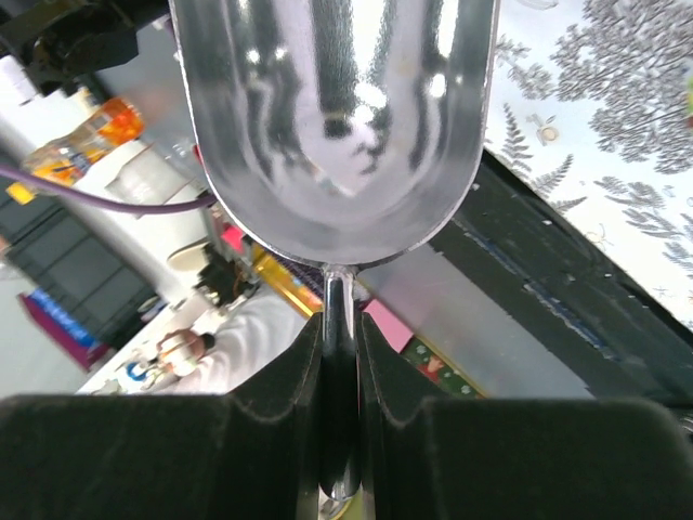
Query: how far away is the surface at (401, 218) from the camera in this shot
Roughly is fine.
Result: 12 cm
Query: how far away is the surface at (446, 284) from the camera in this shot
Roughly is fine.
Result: 42 cm
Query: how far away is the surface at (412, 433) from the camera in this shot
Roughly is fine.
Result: 4 cm
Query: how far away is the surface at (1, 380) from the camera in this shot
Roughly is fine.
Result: 209 cm
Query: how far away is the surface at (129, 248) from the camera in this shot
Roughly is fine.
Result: 211 cm
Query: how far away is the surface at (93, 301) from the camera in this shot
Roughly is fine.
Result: 200 cm
